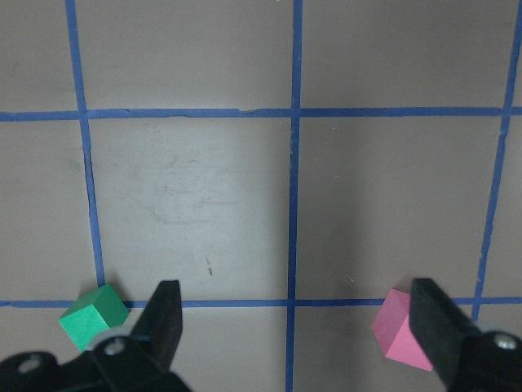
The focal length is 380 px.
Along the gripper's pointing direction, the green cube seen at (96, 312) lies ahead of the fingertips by 0.241 m.
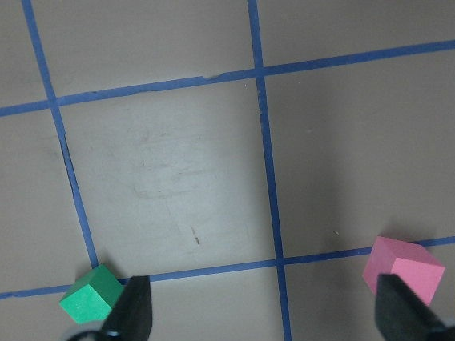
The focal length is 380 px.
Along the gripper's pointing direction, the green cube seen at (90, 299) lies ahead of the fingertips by 0.255 m.
